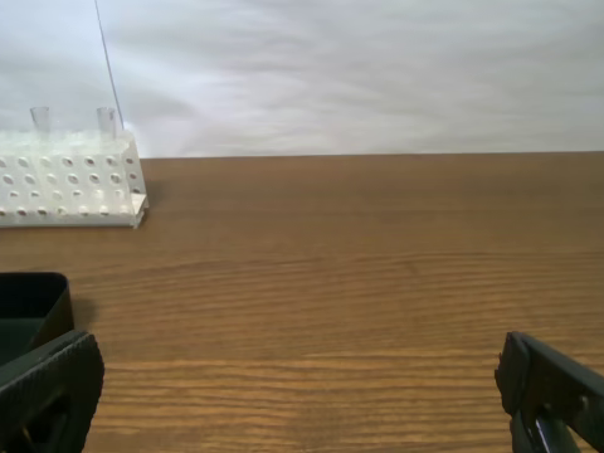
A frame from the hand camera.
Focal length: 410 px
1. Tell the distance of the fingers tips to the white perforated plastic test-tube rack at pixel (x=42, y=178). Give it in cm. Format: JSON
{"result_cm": 43.5}
